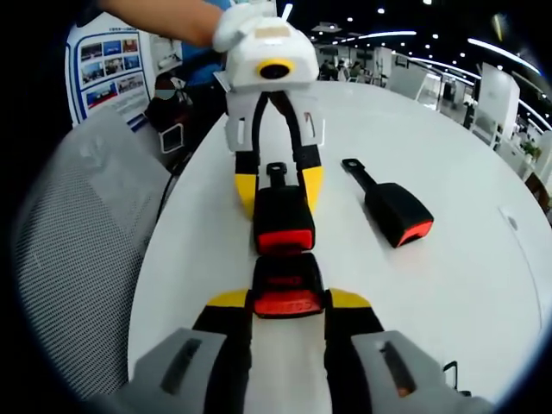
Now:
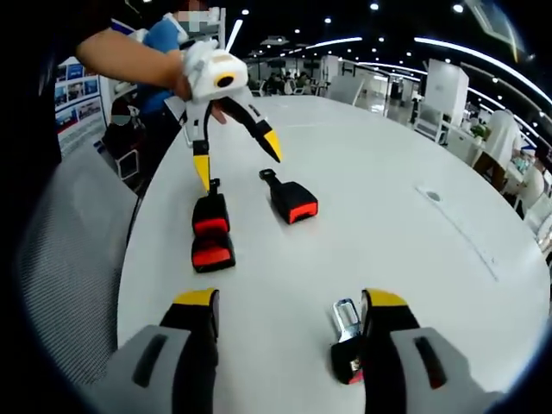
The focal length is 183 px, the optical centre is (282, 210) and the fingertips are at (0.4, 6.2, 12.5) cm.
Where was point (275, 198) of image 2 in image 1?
[374, 205]
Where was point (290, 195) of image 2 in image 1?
[397, 204]
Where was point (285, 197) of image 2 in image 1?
[392, 208]
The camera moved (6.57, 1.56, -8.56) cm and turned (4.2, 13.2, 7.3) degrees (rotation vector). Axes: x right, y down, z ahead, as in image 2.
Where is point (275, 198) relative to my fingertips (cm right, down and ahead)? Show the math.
Match in image 1: (374, 205)
Lens distortion: too large to triangulate
Estimated depth ≈ 27.4 cm
Right of the camera = (x - centre x) × depth / focal length = (275 - 282) × 27.4 / 183 = -1.0 cm
Down from the camera = (y - centre y) × depth / focal length = (198 - 210) × 27.4 / 183 = -1.8 cm
Offset = (right, down, depth) - fingertips = (-1.0, -1.8, 27.4) - (0.4, 6.2, 12.5) = (-1.4, -8.0, 14.9) cm
Between the fingers? no
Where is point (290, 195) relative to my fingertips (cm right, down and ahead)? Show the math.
Match in image 1: (397, 204)
Lens distortion: too large to triangulate
Estimated depth ≈ 25.9 cm
Right of the camera = (x - centre x) × depth / focal length = (290 - 282) × 25.9 / 183 = 1.1 cm
Down from the camera = (y - centre y) × depth / focal length = (195 - 210) × 25.9 / 183 = -2.1 cm
Offset = (right, down, depth) - fingertips = (1.1, -2.1, 25.9) - (0.4, 6.2, 12.5) = (0.7, -8.3, 13.4) cm
Between the fingers? no
